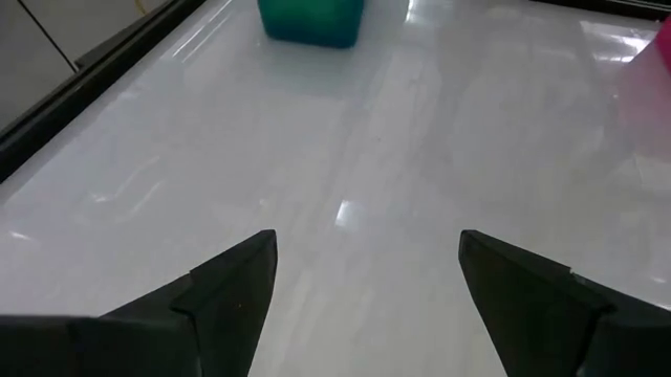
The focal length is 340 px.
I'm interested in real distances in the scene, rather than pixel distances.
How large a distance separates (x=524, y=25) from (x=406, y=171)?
32.9 centimetres

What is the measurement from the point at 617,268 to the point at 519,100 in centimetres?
19.4

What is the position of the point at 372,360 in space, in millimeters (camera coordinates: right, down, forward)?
(21, 105, 210)

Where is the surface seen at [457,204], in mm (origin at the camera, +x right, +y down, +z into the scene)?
(99, 11, 282)

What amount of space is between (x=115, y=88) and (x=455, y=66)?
37.2 cm

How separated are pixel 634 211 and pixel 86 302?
0.428m

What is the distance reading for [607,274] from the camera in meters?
0.251

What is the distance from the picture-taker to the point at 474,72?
1.287ft

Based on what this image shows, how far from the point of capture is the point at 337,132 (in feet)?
1.063

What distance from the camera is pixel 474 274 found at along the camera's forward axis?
0.317ft

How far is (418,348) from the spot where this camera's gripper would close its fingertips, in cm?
13.9

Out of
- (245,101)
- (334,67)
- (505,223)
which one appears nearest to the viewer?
(505,223)

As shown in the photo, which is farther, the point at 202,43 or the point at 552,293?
the point at 202,43

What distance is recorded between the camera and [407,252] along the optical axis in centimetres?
25.4

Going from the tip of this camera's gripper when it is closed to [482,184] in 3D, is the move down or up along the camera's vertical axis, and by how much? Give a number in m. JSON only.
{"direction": "up", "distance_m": 0.025}

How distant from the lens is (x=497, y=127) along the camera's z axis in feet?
1.116

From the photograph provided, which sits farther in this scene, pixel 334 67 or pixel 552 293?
pixel 334 67

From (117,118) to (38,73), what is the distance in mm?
1577

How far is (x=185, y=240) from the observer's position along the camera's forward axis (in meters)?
0.250

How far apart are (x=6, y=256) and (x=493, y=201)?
14.51 inches

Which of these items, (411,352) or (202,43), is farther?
(202,43)

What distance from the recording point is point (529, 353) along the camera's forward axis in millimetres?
74

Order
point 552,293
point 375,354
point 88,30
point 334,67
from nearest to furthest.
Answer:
point 552,293 < point 375,354 < point 334,67 < point 88,30

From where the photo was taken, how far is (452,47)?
16.59 inches

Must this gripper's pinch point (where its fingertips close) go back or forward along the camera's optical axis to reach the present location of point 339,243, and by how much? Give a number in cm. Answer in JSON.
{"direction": "forward", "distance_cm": 14.6}

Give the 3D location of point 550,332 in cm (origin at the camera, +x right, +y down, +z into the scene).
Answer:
(4.2, 2.8, 6.7)

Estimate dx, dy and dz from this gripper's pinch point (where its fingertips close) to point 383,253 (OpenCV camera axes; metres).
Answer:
(0.023, 0.027, 0.143)
